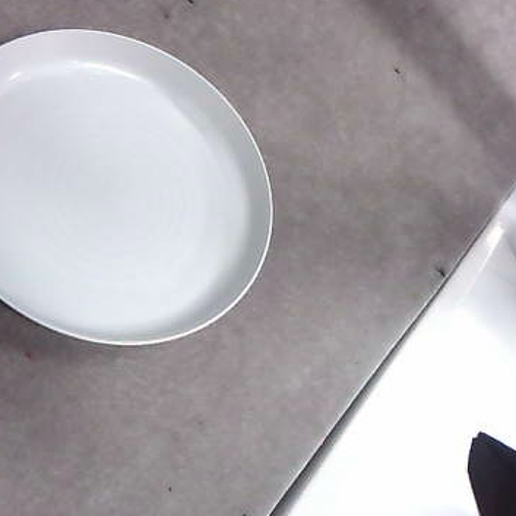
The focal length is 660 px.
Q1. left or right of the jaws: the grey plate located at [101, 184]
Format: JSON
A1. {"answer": "left"}

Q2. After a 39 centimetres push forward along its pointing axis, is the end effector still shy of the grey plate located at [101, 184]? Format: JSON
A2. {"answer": false}

